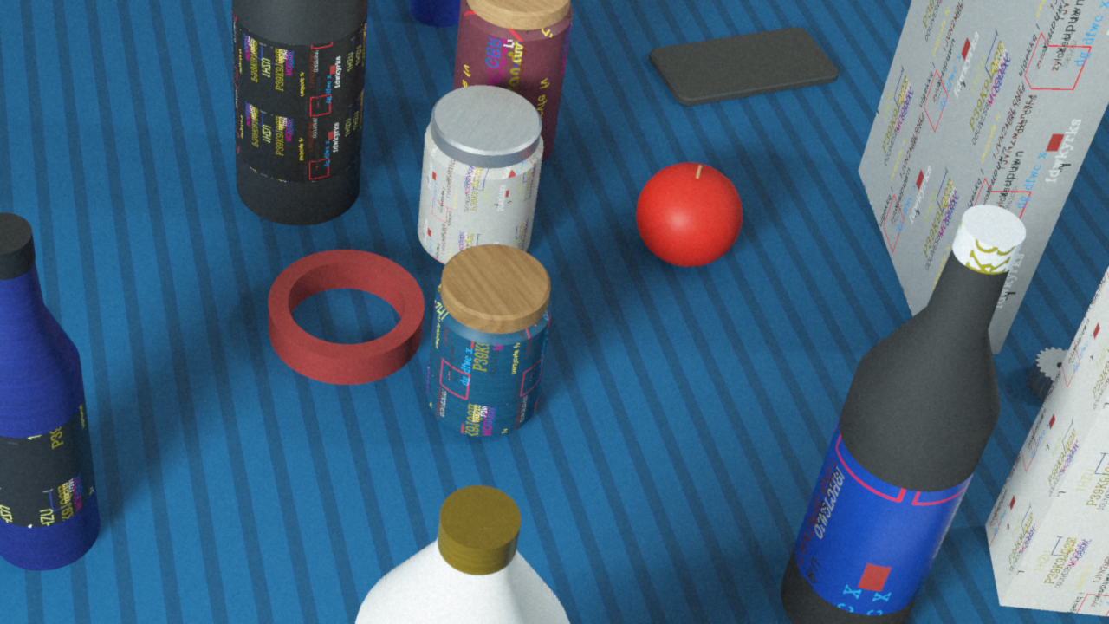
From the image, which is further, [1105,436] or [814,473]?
[814,473]

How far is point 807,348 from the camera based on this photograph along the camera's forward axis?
114.5 centimetres

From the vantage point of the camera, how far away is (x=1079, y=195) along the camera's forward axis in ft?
4.265

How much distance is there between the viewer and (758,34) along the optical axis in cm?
139.1

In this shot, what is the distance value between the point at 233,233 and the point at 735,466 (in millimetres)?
383

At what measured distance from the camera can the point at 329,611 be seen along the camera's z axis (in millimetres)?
950

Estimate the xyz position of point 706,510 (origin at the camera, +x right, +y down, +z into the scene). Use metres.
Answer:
(0.094, 0.123, 1.034)

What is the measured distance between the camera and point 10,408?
0.850 meters

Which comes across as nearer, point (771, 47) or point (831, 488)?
point (831, 488)

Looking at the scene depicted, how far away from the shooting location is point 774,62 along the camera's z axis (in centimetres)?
136.4

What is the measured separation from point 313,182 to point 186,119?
0.152 metres

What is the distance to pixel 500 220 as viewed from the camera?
44.22 inches

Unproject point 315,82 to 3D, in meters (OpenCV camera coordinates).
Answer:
(-0.155, -0.149, 1.089)

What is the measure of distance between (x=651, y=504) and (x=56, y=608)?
35.5 centimetres

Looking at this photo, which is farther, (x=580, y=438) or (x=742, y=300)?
(x=742, y=300)

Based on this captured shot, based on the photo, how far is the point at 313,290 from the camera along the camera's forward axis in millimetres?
1125

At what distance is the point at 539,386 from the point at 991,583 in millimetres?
302

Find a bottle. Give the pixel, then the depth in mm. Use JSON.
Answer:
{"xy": [906, 443], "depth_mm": 843}
